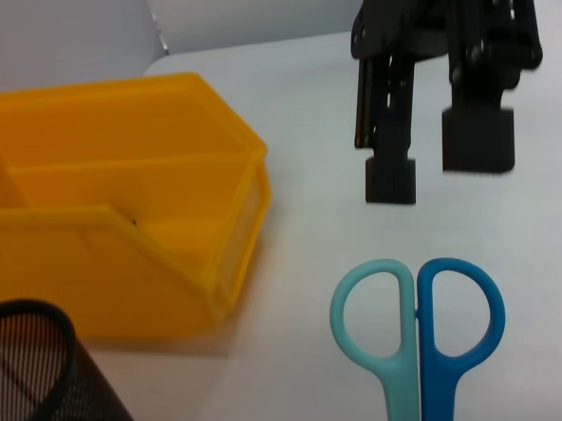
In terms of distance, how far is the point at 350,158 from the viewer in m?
0.48

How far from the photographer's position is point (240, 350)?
34.6cm

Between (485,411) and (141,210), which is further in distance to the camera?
(141,210)

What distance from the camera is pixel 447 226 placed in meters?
0.39

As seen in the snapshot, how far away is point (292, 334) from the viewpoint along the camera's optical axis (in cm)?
34.7

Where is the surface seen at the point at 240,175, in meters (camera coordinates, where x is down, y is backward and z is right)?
(-0.025, -0.411, -0.029)

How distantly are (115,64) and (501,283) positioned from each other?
19.54 inches

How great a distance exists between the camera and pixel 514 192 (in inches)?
15.79

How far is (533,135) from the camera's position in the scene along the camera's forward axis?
0.45 meters

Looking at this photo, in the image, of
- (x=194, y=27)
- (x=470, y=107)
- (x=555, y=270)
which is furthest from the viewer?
(x=194, y=27)

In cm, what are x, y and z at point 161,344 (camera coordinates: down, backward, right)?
(8.4, -36.3, -7.4)

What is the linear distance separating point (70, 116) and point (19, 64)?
14.1 centimetres

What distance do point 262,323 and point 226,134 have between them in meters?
0.13

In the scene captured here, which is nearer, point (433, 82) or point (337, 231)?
point (337, 231)

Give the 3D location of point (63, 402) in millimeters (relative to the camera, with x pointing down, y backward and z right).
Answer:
(73, -221, -82)

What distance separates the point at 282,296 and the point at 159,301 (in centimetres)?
8.5

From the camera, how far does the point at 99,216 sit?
27.9 cm

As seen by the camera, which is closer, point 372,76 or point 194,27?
point 372,76

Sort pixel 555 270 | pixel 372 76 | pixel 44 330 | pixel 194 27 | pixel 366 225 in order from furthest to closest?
1. pixel 194 27
2. pixel 366 225
3. pixel 555 270
4. pixel 44 330
5. pixel 372 76

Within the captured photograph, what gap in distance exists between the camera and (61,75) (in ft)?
1.85

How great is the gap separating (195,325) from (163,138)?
0.461 ft

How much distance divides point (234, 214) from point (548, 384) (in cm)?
19.3

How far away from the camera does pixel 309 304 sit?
0.36 meters
